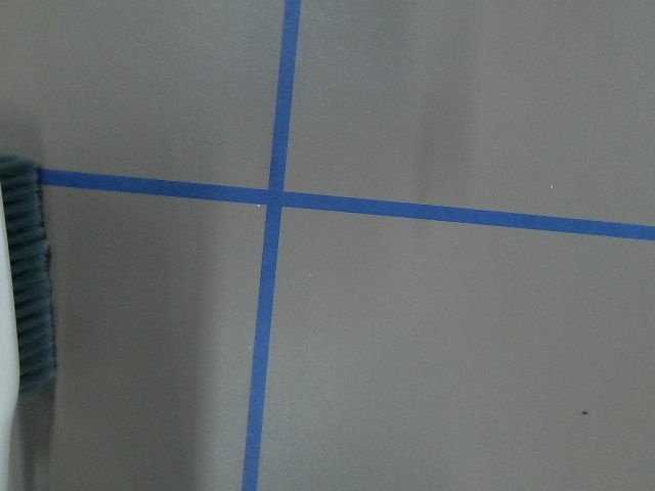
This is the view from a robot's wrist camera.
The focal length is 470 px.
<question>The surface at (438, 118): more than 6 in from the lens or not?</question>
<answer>Yes.</answer>
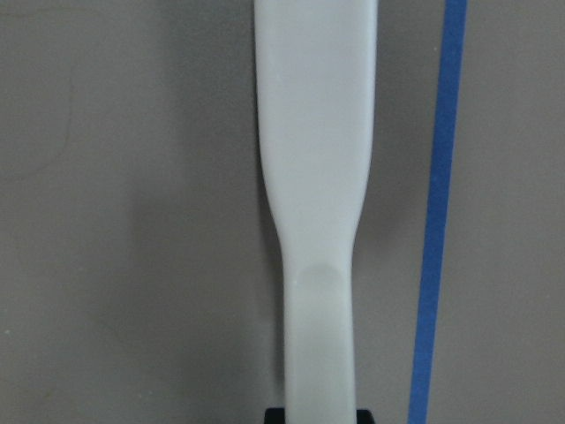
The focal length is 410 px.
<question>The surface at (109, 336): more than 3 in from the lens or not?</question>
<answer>Yes.</answer>
